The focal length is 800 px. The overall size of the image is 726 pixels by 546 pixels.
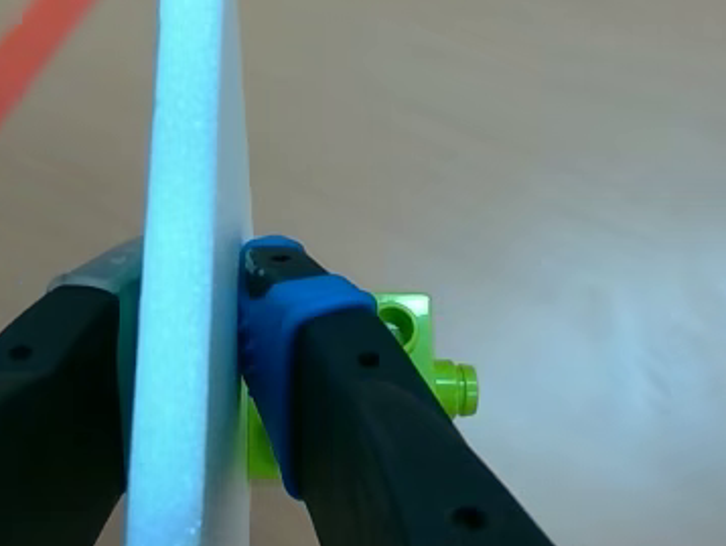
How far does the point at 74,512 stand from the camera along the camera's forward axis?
0.312ft

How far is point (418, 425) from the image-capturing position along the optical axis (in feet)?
0.260

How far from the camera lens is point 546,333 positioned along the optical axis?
0.218 m

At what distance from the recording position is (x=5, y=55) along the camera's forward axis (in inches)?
9.85

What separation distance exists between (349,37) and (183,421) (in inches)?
7.95

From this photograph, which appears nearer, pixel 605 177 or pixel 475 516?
pixel 475 516

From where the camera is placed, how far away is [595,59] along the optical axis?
0.257m

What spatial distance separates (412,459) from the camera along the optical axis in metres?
0.074

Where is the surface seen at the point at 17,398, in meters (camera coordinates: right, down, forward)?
(-0.036, 0.013, 0.080)

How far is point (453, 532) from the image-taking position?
0.065 metres

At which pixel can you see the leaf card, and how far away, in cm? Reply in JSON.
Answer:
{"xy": [185, 171], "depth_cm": 8.5}

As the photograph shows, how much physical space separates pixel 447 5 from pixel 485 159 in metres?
0.061

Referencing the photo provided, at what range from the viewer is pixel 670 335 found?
220 millimetres

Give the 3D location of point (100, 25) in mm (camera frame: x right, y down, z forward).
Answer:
(-88, -83, 257)

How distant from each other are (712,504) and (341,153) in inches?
5.34

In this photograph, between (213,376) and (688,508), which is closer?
(213,376)

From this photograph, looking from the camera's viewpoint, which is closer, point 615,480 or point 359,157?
point 615,480

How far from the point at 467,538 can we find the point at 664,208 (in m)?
0.192

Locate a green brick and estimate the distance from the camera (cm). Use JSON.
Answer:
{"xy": [420, 331], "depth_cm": 13.8}
